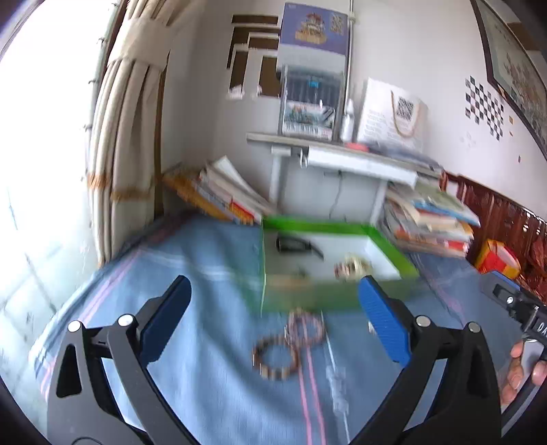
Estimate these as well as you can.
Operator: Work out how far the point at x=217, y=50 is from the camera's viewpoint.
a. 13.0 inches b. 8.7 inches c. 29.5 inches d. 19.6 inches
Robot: d
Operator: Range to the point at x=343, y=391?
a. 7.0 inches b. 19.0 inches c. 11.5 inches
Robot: a
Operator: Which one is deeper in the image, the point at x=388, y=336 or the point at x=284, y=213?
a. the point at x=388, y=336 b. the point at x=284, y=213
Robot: b
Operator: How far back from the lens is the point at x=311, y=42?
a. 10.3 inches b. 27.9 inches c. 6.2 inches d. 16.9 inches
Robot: d
